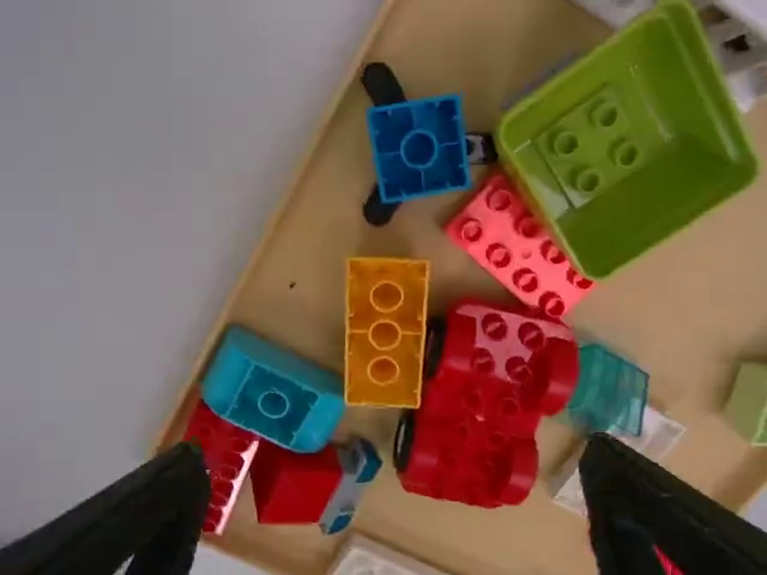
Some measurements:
How would the gripper need to translate, in its own coordinates, for its tips to touch the blue block at column 420, row 149? Roughly is fine. Answer: Roughly 1 cm to the right, 4 cm up and 10 cm forward.
Tell me whether the red car at column 479, row 409 is left or right of the end effector. Answer: Right, I think.
The red car at column 479, row 409 — how far ahead of the fingertips along the approach axis? Roughly is fine. Answer: About 9 cm.
Please estimate the fingertips' distance from the orange block at column 386, row 332. Roughly is fine. Answer: 10 cm.
